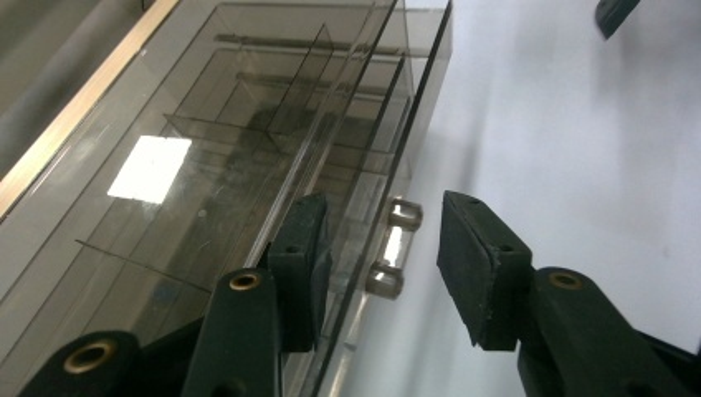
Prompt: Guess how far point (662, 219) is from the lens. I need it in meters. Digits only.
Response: 0.193

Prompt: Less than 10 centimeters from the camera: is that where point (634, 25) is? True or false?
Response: False.

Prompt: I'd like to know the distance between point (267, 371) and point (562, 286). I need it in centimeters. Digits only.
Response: 5.5

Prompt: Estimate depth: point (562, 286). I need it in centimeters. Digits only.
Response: 6.7

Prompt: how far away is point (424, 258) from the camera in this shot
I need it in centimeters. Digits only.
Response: 20.8

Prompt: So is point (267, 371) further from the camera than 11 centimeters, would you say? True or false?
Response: False.

